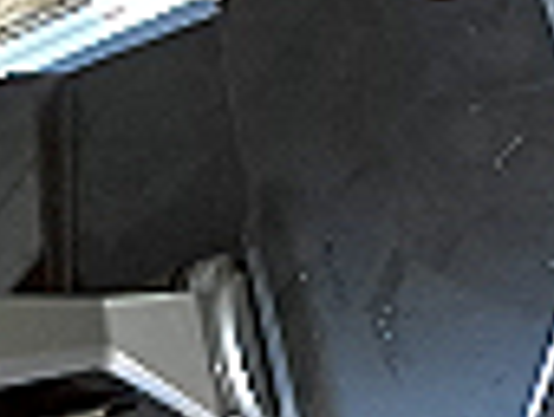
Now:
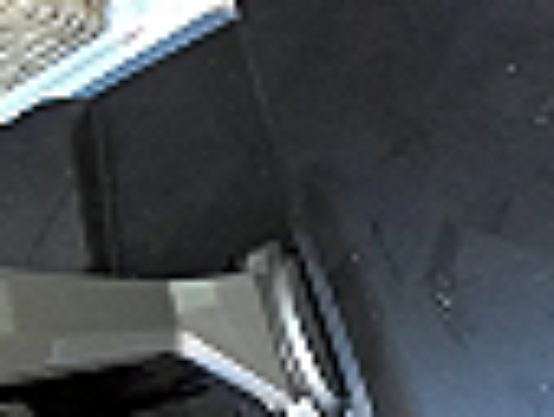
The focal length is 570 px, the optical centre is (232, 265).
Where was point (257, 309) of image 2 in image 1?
[196, 326]
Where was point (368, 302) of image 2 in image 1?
[311, 322]
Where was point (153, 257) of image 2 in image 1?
[106, 248]
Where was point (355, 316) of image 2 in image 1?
[296, 334]
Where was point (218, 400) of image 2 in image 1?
[146, 416]
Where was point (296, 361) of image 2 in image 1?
[230, 381]
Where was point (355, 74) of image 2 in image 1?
[326, 92]
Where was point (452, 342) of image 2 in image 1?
[387, 371]
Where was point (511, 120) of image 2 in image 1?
[470, 160]
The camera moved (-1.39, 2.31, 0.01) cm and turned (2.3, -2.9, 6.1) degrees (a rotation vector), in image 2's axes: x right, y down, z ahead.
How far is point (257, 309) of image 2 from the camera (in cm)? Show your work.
Match in image 1: (196, 326)
Lens distortion: small
Without the rotation = (196, 326) rotated by (-2.3, 2.9, -6.1) degrees = (233, 351)
Disparity in y = 351 - 309 = 42 px
Pixels from centre = 351 - 265 = 86 px
Depth = (focal length × move down - pixels from centre × move ahead) / disparity = (570 × 2.31 - 86 × 0.01) / 42 = (1316.7 - 0.86) / 42 = 1315.84 / 42 = 31.3 cm
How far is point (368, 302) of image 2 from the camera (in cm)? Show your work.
Match in image 1: (311, 322)
Lens distortion: small
Without the rotation = (311, 322) rotated by (-2.3, 2.9, -6.1) degrees = (348, 335)
Disparity in y = 335 - 302 = 33 px
Pixels from centre = 335 - 265 = 70 px
Depth = (focal length × move down - pixels from centre × move ahead) / disparity = (570 × 2.31 - 70 × 0.01) / 33 = (1316.7 - 0.7) / 33 = 1316 / 33 = 39.9 cm
